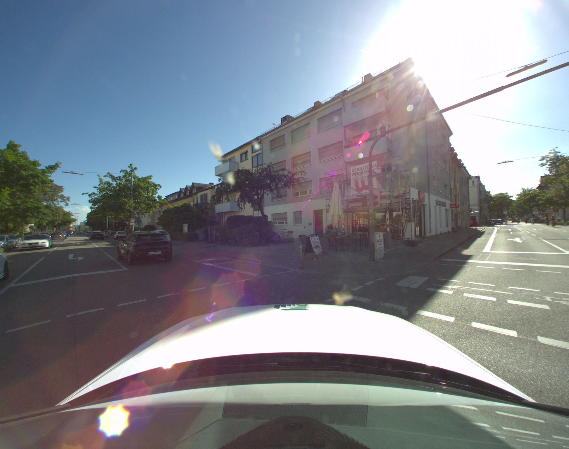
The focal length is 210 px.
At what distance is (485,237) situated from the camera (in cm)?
2032

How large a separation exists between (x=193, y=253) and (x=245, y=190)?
17.2 ft

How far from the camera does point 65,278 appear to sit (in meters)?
7.24

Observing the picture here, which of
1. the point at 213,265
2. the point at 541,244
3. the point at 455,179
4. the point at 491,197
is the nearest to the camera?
the point at 213,265

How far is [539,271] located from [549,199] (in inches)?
2454

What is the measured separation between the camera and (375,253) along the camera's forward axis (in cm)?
973

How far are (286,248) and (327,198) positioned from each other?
726 centimetres

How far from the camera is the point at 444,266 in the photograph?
8.08 m

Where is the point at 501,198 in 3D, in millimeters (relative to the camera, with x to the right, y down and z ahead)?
(62473, -7299, 62579)

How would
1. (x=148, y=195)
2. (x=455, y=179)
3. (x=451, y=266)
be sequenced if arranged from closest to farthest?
(x=451, y=266) < (x=455, y=179) < (x=148, y=195)

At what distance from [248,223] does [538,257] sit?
17.6m

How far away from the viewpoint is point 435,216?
66.7ft

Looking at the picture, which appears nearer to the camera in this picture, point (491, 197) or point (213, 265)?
point (213, 265)

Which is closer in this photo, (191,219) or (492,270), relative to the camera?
(492,270)

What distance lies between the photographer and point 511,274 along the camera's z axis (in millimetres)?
6512

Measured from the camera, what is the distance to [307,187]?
69.1ft

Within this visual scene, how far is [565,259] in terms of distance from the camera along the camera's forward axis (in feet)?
27.7

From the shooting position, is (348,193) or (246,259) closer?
(246,259)

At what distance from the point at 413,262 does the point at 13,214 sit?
45453 millimetres

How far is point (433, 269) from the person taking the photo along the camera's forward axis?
24.8 ft

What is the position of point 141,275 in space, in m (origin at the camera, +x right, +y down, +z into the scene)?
(-5.10, 1.81, 7.39)

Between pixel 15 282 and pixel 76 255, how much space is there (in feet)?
28.6

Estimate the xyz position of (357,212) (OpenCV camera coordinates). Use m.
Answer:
(5.45, -0.84, 16.82)
